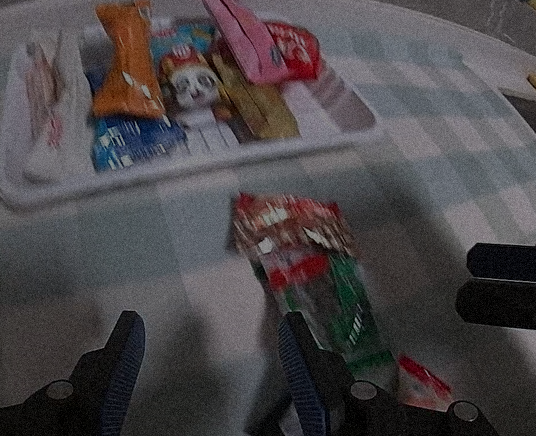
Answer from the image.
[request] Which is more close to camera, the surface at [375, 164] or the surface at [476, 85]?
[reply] surface at [375, 164]
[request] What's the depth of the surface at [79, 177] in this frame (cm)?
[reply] 19
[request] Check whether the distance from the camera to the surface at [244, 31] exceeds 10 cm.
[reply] yes
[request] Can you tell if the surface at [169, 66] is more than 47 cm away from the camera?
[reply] no
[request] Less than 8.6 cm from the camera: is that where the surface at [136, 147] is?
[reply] no
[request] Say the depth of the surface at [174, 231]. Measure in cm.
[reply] 21
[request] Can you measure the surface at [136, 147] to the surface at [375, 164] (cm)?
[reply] 19
